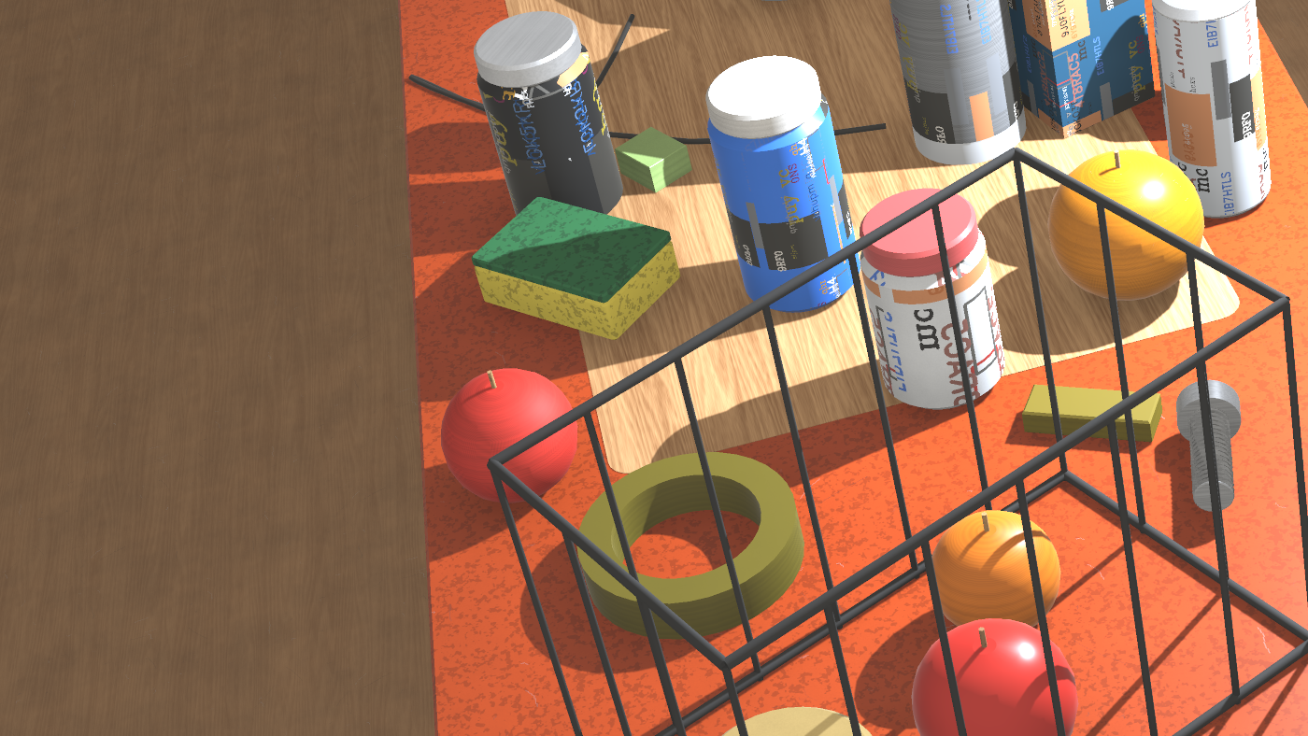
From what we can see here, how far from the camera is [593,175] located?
160.2cm

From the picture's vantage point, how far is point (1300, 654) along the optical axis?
4.046ft

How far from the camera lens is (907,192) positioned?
140.4 centimetres

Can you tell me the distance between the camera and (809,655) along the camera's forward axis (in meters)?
1.30

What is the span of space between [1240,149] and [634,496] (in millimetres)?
382

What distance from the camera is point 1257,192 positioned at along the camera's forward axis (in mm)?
1495

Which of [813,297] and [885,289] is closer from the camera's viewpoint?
[885,289]

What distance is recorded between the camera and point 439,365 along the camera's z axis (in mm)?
1548

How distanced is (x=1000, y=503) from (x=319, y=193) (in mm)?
2016

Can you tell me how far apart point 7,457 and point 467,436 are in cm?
169.9

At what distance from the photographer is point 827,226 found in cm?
148.2

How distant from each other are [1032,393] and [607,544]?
0.760ft

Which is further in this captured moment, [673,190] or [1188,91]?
[673,190]

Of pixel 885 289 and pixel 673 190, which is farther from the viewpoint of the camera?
pixel 673 190

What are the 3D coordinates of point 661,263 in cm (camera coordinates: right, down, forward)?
(0.4, -5.9, 154.4)

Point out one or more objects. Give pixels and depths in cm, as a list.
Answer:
- sponge (576, 267): 153.6 cm
- bolt (1223, 435): 133.2 cm

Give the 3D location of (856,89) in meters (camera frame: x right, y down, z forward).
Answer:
(0.124, -0.171, 1.681)

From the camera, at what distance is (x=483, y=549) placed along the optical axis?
4.642 ft
